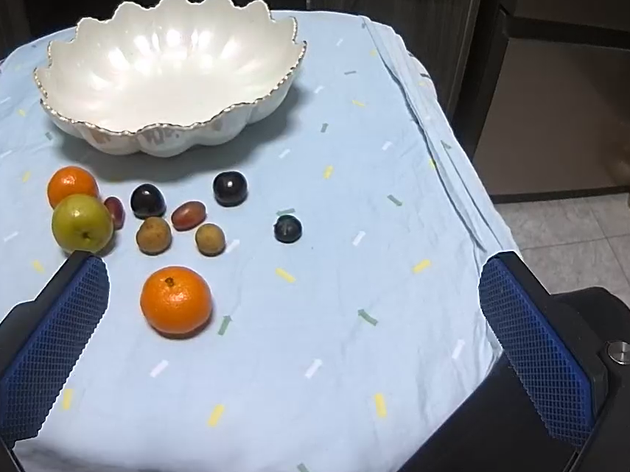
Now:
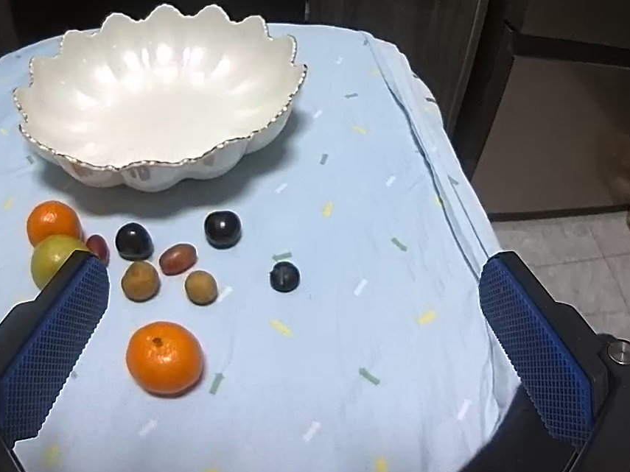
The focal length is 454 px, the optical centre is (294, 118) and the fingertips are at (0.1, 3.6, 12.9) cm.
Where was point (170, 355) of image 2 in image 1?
[182, 294]
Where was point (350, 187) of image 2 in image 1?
[349, 152]
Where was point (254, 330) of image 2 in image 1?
[260, 279]
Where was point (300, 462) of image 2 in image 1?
[303, 398]
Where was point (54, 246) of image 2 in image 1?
[74, 203]
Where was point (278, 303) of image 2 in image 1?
[282, 253]
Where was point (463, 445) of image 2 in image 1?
[458, 384]
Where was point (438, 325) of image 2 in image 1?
[433, 273]
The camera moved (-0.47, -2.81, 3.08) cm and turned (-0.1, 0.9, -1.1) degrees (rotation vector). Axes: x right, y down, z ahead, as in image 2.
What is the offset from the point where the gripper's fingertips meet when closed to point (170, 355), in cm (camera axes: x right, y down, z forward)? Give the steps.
Same point in image 1: (182, 294)
Lens distortion: too large to triangulate
Depth by eye ≈ 22.4 cm
Right of the camera ≈ -6.9 cm
Down from the camera ≈ 13.4 cm
Offset = (right, down, depth) − fingertips = (-6.9, 13.4, 22.4) − (0.1, 3.6, 12.9) = (-7.0, 9.8, 9.5) cm
Is that point where the fingertips would close? no
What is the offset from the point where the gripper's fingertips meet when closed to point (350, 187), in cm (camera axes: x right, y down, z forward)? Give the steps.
Same point in image 1: (349, 152)
Lens distortion: small
Corrected for the turn = (349, 152) rotated by (0.1, -0.9, 1.1) degrees = (341, 152)
Disparity in y = 152 − 187 = -35 px
Pixels from centre = 152 − 118 = 34 px
Depth = (focal length × move down − pixels from centre × move ahead) / disparity = (454 × (-2.81) − 34 × 3.08) / (-35) = (-1275.74 − 104.72) / (-35) = -1380.46 / (-35) = 39.4 cm
Right of the camera ≈ 5.0 cm
Down from the camera ≈ 6.1 cm
Offset = (right, down, depth) − fingertips = (5.0, 6.1, 39.4) − (0.1, 3.6, 12.9) = (4.9, 2.5, 26.5) cm
Is that point where the fingertips would close? no
